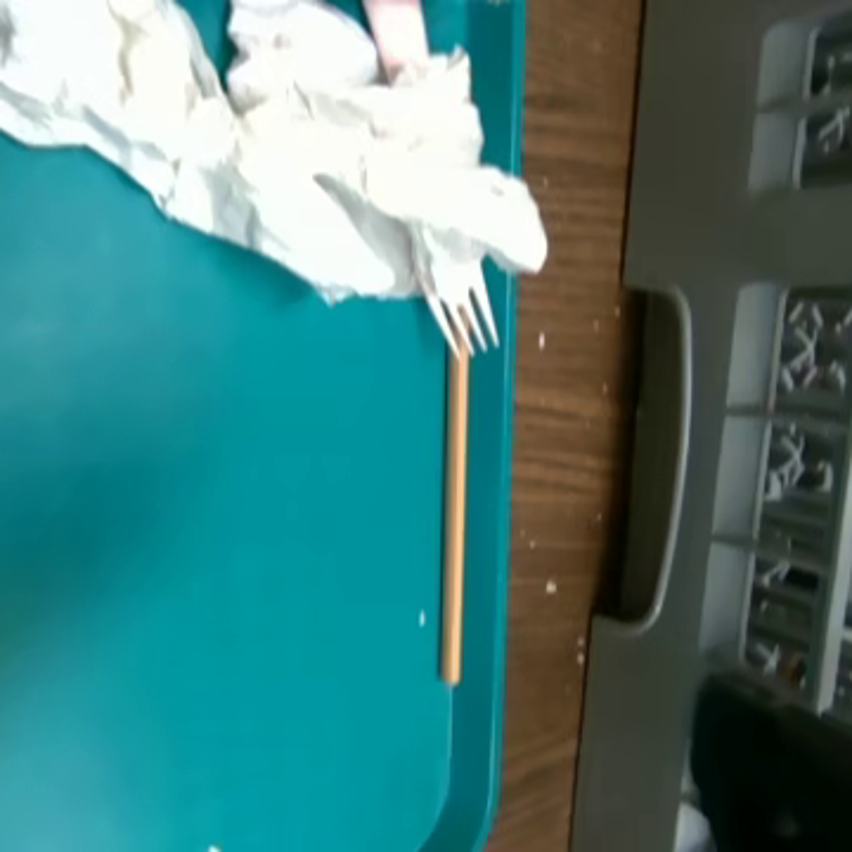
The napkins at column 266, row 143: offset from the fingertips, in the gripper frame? left 2.0 cm / up 4.9 cm / forward 15.7 cm
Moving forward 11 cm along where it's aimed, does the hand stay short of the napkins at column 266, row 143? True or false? true
